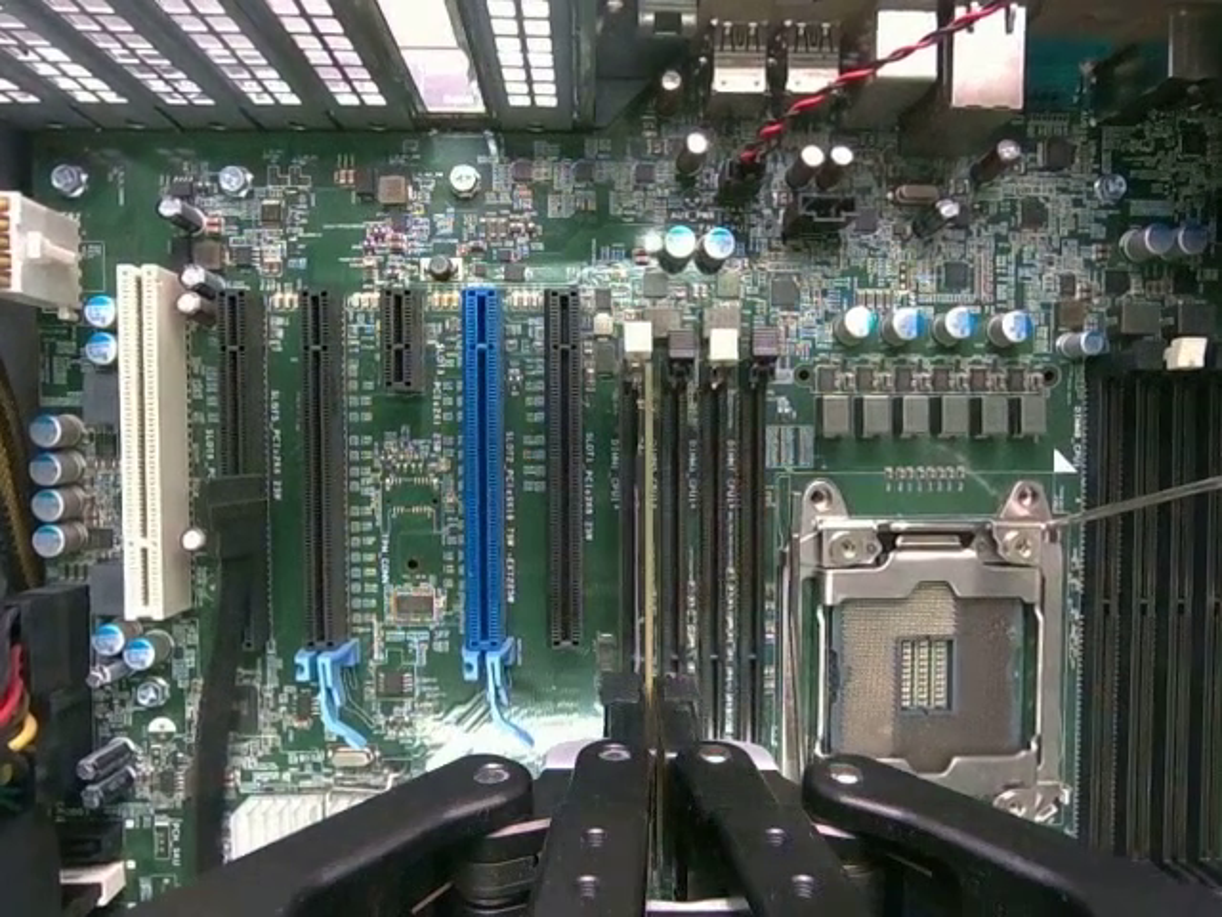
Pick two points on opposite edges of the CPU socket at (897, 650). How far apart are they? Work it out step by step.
Physical size ≈ 7.2 cm
Opposite edges: (799, 652), (1063, 648)
Size in the image = √((1063 - 799)² + (652 - 648)²) = 264 px
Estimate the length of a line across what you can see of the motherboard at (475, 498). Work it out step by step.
Physical size ≈ 26.8 cm
Opposite edges: (60, 518), (1086, 469)
Size in the image = √((1086 - 60)² + (518 - 469)²) = 1027 px
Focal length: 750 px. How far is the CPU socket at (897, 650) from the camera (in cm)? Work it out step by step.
Depth = focal length × physical size / size in the image = 750 × 7.2 / 264 = 20.5 cm
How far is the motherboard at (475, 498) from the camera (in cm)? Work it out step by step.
Depth = focal length × physical size / size in the image = 750 × 26.8 / 1027 = 19.6 cm
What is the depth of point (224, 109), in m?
0.181
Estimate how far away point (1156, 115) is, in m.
0.198
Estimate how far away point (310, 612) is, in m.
0.190
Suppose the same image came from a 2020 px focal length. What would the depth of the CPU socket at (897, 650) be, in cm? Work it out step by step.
Depth = focal length × physical size / size in the image = 2020 × 7.2 / 264 = 55.1 cm
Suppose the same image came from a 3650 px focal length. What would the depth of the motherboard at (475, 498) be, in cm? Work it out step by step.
Depth = focal length × physical size / size in the image = 3650 × 26.8 / 1027 = 95.2 cm
